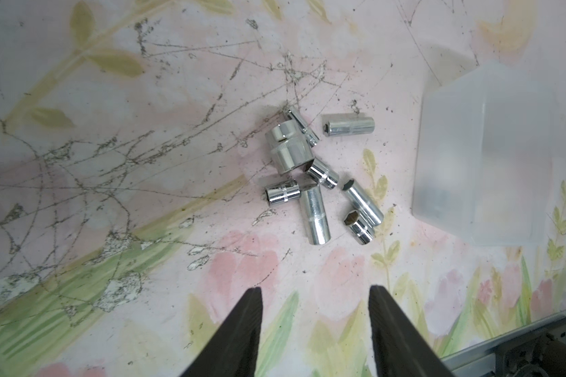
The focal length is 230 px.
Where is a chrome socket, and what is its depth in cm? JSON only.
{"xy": [361, 200], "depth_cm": 21.0}
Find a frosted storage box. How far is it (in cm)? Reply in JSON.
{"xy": [475, 144], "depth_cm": 18.9}
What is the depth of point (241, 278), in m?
0.185
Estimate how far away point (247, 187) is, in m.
0.186
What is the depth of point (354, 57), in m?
0.221
